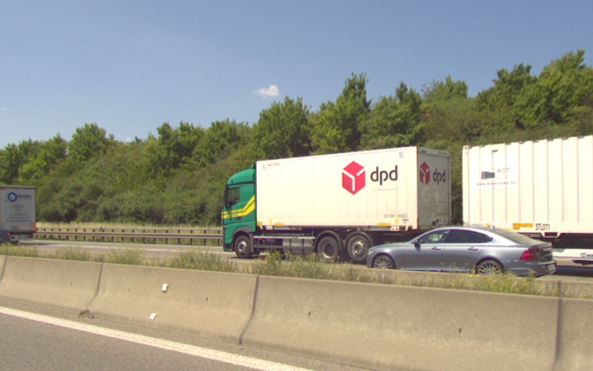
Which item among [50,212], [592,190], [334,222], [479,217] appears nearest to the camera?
[592,190]

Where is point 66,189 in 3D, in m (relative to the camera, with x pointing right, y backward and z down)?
(-26.70, -67.88, 0.44)

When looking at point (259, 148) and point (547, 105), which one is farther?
point (259, 148)

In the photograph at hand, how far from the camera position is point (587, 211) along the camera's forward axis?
632 inches

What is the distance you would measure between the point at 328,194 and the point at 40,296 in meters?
13.1

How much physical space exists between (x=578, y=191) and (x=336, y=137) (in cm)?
3643

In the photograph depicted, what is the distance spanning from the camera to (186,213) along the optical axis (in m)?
53.3

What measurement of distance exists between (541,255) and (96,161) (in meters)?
74.4

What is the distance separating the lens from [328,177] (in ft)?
71.7

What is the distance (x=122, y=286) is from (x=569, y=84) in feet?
130

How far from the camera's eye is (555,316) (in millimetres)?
4847

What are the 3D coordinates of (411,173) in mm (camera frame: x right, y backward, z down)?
(3830, -19643, -365)

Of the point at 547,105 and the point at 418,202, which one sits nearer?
the point at 418,202

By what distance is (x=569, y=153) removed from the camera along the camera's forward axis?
53.9ft

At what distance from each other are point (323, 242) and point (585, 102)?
1120 inches

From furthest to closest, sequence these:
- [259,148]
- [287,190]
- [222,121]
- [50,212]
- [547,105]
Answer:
[222,121] → [50,212] → [259,148] → [547,105] → [287,190]

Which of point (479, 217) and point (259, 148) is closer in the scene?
point (479, 217)

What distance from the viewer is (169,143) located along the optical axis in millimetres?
63997

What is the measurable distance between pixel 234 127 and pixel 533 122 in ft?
144

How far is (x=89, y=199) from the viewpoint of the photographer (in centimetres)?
6553

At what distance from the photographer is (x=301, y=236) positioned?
75.3 feet

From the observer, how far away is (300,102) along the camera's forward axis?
2273 inches

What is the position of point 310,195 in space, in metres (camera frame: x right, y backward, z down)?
(0.51, -22.39, 0.37)
